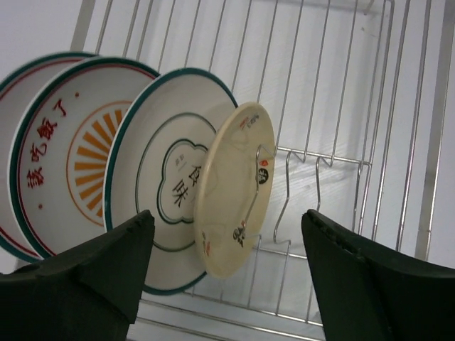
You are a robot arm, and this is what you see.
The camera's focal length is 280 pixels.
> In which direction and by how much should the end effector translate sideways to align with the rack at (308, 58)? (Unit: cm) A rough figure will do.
right: 9 centimetres
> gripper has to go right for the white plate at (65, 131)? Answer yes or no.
no
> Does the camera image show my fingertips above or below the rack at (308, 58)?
below
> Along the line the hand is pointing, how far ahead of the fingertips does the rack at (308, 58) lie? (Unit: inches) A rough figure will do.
9 inches
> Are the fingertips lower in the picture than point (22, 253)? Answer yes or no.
no
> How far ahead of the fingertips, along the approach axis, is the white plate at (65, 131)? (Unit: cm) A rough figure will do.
7 centimetres
